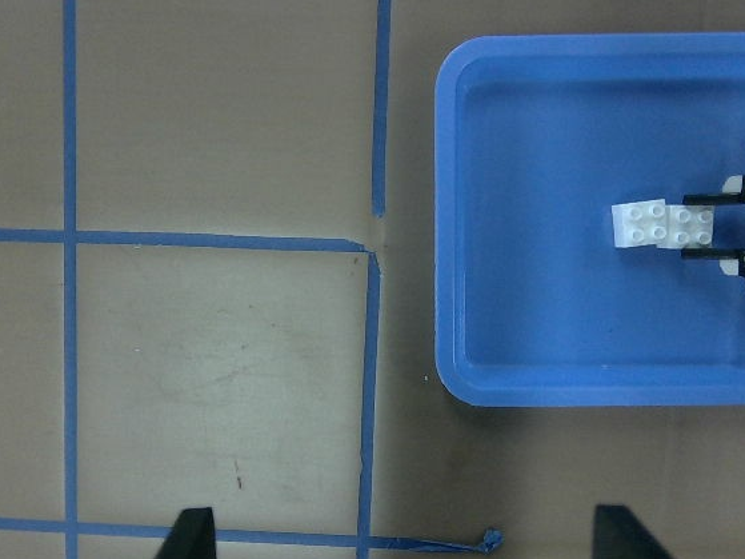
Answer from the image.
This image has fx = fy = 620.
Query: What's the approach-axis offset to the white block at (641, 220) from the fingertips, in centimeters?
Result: 30.2 cm.
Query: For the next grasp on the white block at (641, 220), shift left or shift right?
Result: Right.
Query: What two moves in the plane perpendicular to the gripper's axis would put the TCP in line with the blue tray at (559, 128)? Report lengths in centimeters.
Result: Right: 13.6 cm and up: 14.4 cm.
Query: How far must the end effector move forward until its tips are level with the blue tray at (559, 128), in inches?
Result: 12.8 in.
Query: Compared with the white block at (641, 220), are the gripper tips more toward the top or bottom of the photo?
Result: Bottom.
